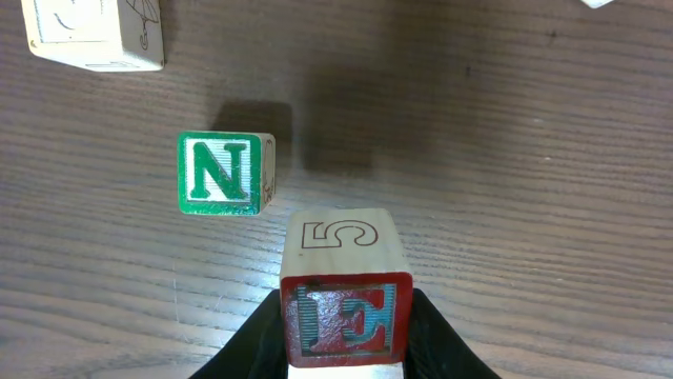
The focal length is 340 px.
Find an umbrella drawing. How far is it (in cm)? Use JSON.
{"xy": [148, 15], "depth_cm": 12.9}
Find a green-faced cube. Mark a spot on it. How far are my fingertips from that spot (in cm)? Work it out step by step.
Where the fingertips would meet: pixel (336, 310), depth ≈ 9.5 cm
Green-faced cube: pixel (225, 159), depth ≈ 11.9 cm
Forward = object depth - fingertip depth = 11.9 - 9.5 = 2.4 cm
Right of the fingertips ≈ -3.9 cm
Down from the fingertips ≈ -4.4 cm
Straight-line distance = sqrt(forward^2 + right^2 + down^2) = sqrt(2.4^2 + (-3.9)^2 + (-4.4)^2) = 6.4 cm
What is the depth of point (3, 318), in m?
0.158
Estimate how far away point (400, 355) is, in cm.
8.2
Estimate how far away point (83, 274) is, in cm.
15.6
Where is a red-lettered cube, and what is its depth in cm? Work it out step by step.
Pixel: (347, 284)
Edges: (281, 290), (411, 284)
Span in the image = sqrt((411 - 281)^2 + (290 - 284)^2) = 130 px
True span ≈ 2.9 cm
Distance = focal length * true span / span in the image = 340 * 2.9 / 130 = 7.6 cm
